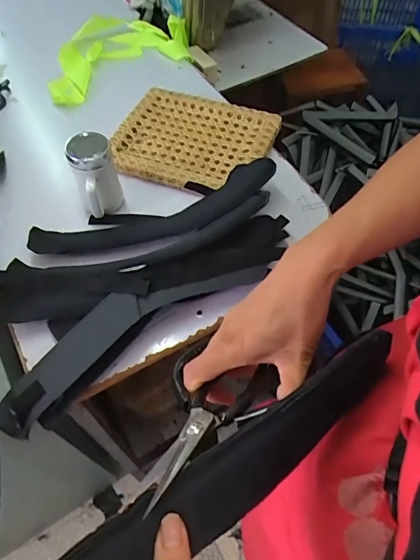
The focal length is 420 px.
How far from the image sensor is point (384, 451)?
0.29 metres

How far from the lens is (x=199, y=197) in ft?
2.59

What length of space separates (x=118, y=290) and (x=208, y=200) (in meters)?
0.24

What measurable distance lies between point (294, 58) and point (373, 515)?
4.488 ft

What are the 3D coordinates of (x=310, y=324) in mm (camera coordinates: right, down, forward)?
(77, 34, 319)

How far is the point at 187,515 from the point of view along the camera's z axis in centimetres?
27.2

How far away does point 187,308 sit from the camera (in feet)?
2.22

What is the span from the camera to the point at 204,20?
1076mm

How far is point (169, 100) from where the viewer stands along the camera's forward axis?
921 millimetres

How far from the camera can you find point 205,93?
101.6 cm

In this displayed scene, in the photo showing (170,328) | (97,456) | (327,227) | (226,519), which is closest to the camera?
(226,519)

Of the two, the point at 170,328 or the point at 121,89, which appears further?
the point at 121,89

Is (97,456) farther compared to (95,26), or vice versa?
(95,26)

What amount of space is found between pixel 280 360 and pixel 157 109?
749mm

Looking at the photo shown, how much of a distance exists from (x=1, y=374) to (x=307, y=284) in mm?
524

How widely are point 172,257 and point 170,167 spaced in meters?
0.24

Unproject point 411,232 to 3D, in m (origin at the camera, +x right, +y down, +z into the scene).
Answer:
(0.179, -0.042, 0.372)

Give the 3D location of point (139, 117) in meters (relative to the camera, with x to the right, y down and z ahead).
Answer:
(-0.152, -0.348, 0.899)

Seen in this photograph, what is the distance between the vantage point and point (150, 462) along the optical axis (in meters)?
1.13

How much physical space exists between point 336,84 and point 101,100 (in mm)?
877

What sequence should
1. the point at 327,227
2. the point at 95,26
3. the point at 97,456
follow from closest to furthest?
the point at 327,227, the point at 97,456, the point at 95,26

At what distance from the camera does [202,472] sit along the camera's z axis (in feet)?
0.89
